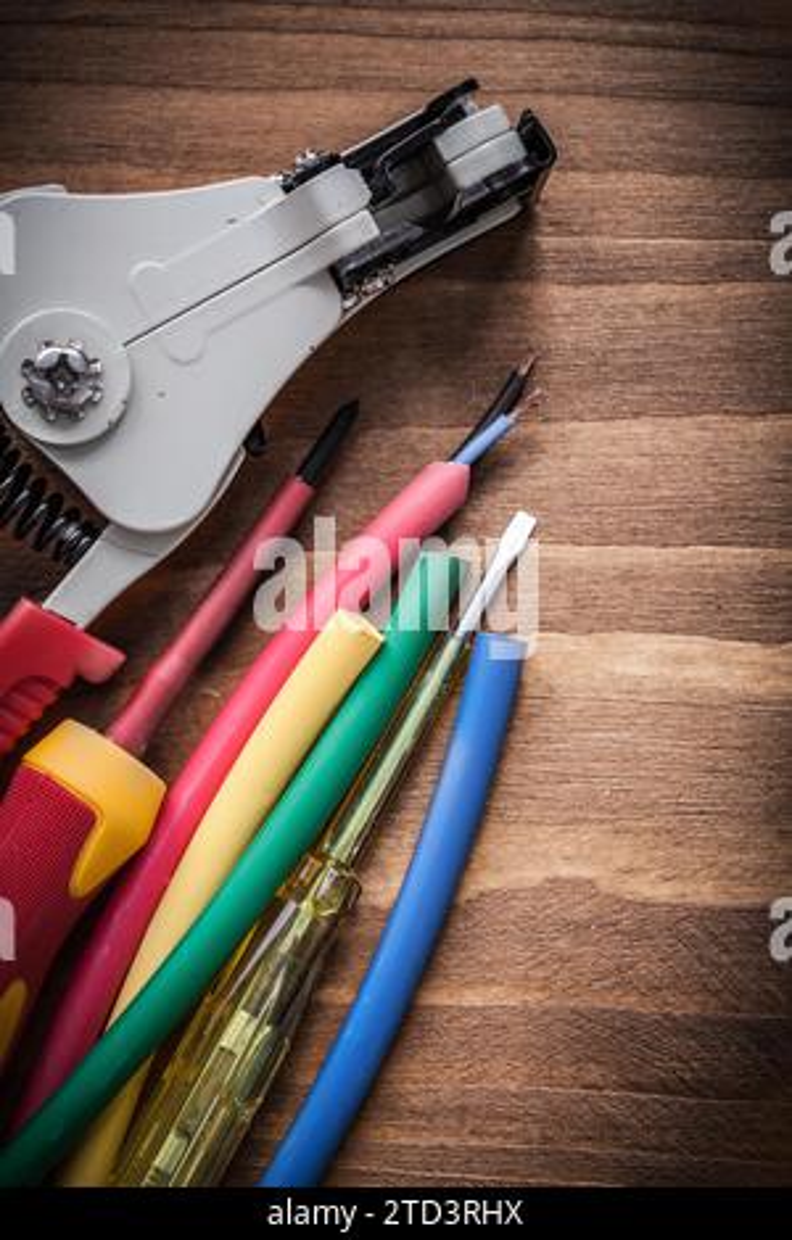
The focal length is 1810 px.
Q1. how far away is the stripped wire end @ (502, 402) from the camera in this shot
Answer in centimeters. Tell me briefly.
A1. In this image, the depth of the stripped wire end @ (502, 402) is roughly 30.2cm.

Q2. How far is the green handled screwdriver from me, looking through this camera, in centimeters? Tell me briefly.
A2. The green handled screwdriver lies at roughly 29.0cm from the camera.

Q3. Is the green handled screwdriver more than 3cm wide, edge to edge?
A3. no

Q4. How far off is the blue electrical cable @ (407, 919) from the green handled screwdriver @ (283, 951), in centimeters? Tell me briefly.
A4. The 3D distance between the green handled screwdriver @ (283, 951) and the blue electrical cable @ (407, 919) comes to 2.1cm.

